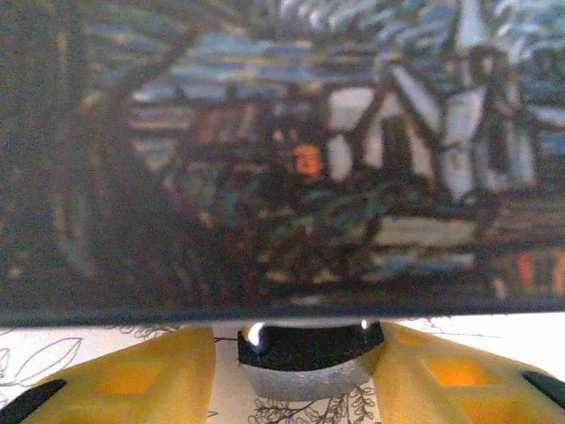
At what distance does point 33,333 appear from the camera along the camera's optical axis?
98mm

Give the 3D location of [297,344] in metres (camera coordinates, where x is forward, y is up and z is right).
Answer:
(0.073, -0.028, 0.002)

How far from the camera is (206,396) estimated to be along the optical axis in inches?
3.23

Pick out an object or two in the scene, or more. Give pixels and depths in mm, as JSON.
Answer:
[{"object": "padlock", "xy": [309, 358], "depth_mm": 72}]

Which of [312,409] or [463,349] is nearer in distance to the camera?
[463,349]

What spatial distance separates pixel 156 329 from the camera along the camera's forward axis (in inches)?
3.92

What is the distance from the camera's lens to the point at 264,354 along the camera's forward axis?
72 millimetres

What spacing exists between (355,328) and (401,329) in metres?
0.02

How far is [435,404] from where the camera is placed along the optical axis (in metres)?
0.06

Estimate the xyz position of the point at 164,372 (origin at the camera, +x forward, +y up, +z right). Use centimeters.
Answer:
(6.7, -3.2, -2.4)

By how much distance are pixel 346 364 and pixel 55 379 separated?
5.8cm

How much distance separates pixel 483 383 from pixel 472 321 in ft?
0.14

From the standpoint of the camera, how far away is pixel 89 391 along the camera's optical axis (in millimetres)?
61

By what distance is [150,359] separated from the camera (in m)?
0.07

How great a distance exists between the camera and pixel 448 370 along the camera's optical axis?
0.07m

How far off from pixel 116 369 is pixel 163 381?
1.3cm
